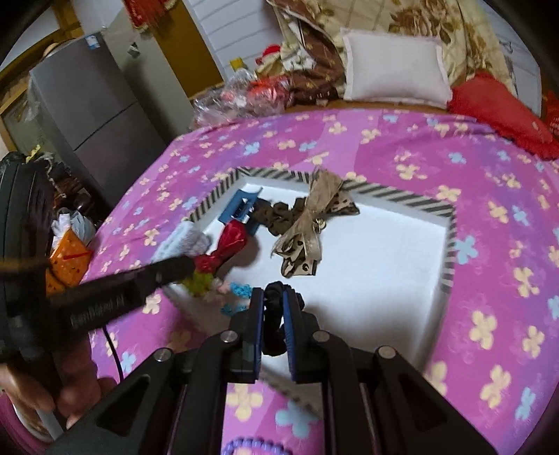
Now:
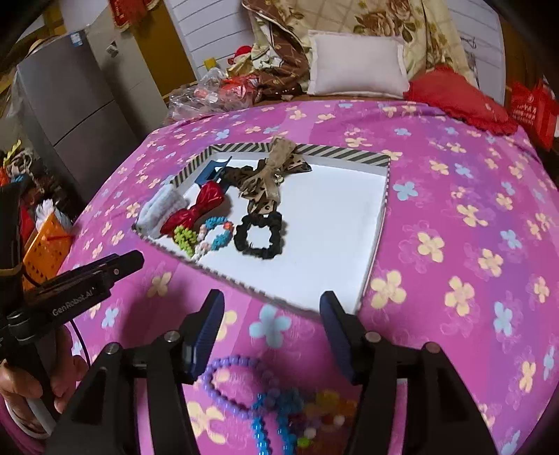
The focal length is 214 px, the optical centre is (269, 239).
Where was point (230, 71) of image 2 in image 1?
[258, 72]
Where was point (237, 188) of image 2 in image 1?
[268, 230]
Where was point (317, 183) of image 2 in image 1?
[366, 231]
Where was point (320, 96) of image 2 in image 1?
[358, 102]
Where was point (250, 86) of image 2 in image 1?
[281, 89]
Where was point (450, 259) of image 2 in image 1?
[498, 344]
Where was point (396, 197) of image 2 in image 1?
[456, 259]
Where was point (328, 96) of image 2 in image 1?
[368, 104]
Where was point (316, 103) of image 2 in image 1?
[356, 113]
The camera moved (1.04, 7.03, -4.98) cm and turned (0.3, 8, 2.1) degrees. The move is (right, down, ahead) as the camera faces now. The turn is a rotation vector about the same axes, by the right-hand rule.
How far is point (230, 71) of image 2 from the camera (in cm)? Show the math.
Match in image 1: (258, 72)
Lens distortion: too large to triangulate
Depth: about 77.5 cm
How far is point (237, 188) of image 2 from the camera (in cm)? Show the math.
Match in image 1: (268, 230)
Lens distortion: small
With the camera's turn undone = (268, 230) rotated by (-0.3, -8, -2.1) degrees = (238, 232)
Disparity in y = 232 - 188 = 44 px
Pixels from centre = 232 - 239 = -7 px
Depth = (focal length * move down - pixels from centre * move ahead) / disparity = (214 * 7.03 - (-7) * (-4.98)) / 44 = (1504.42 - 34.86) / 44 = 1469.56 / 44 = 33.4 cm
